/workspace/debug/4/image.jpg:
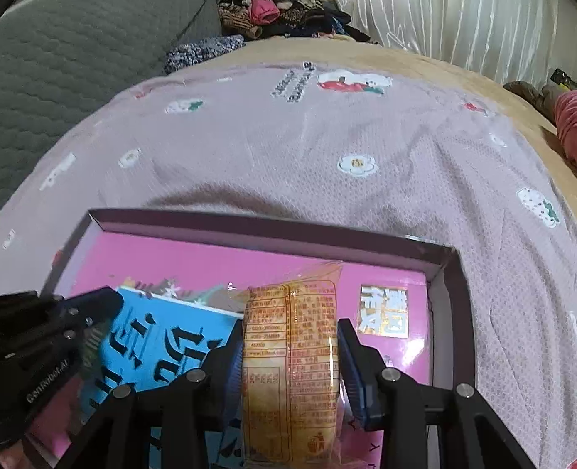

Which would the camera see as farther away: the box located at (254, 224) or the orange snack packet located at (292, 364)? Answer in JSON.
{"estimate": "box"}
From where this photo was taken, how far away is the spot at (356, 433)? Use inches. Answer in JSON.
{"estimate_in": 3.9}
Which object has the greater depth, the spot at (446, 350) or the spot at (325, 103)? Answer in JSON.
{"estimate": "spot at (325, 103)"}
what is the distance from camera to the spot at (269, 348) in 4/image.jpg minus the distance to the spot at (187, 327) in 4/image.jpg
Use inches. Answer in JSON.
{"estimate_in": -2.1}
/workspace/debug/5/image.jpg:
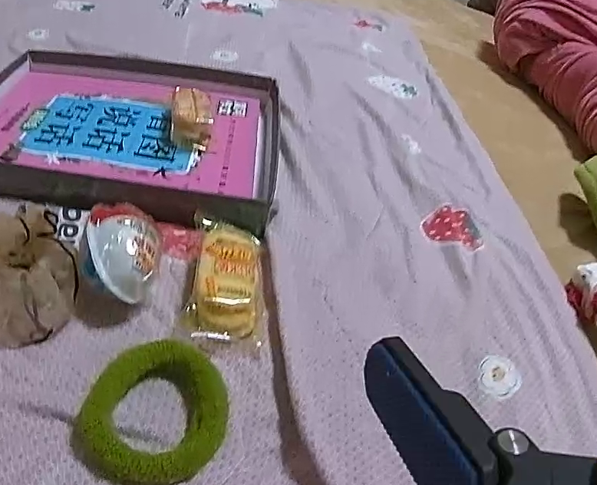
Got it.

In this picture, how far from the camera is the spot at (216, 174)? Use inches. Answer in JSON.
{"estimate_in": 16.0}
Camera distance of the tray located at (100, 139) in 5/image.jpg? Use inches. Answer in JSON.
{"estimate_in": 16.1}
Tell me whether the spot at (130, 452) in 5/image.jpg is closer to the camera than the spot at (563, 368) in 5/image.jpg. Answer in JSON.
{"estimate": true}
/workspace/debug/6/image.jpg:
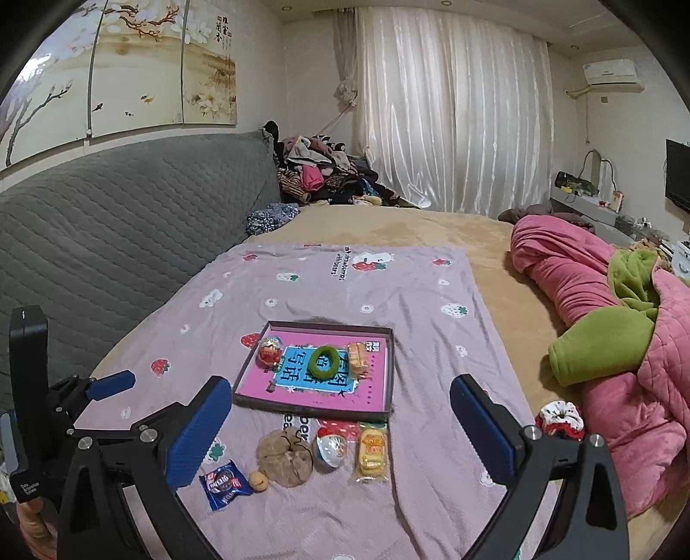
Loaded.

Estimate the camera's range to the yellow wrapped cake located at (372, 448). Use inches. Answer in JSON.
{"estimate_in": 14.2}
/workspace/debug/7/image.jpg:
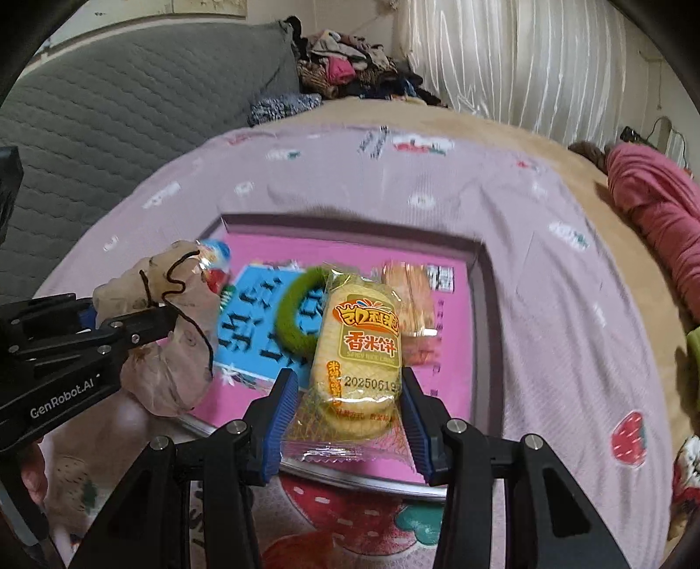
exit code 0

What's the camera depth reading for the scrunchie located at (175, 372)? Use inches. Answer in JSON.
{"estimate_in": 4.8}
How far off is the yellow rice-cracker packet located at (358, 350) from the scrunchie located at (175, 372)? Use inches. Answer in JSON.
{"estimate_in": 3.9}
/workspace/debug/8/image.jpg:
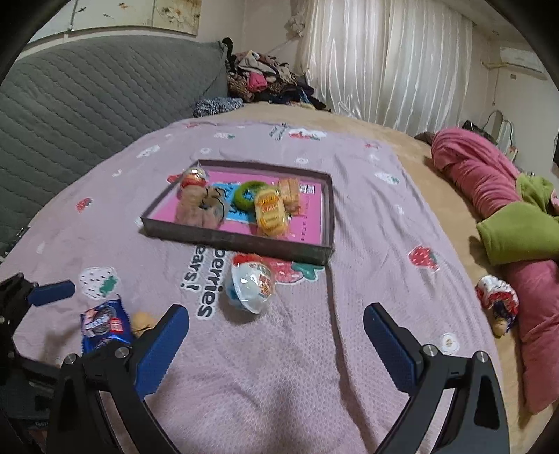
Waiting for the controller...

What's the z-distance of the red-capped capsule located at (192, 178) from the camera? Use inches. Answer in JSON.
{"estimate_in": 14.4}
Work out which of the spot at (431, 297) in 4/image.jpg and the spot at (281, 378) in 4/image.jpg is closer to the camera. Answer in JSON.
{"estimate": "spot at (281, 378) in 4/image.jpg"}
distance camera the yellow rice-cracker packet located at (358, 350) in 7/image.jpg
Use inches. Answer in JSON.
{"estimate_in": 4.4}
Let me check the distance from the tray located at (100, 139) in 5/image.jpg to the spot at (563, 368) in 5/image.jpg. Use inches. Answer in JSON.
{"estimate_in": 17.8}
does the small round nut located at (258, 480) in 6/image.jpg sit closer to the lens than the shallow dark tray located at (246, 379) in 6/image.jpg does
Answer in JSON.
{"estimate": true}
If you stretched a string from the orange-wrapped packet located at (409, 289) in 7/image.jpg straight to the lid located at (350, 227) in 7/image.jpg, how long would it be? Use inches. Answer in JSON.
{"estimate_in": 4.2}
